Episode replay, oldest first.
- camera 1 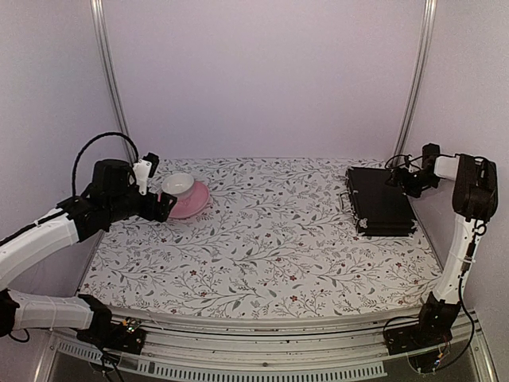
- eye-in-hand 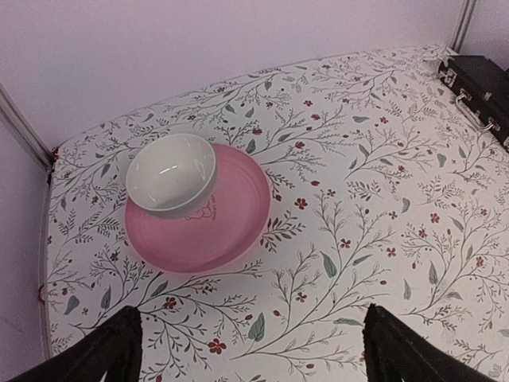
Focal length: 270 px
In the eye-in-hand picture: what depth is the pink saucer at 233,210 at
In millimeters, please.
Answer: 351 mm.
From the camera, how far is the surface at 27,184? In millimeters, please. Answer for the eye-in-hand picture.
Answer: 400 mm.
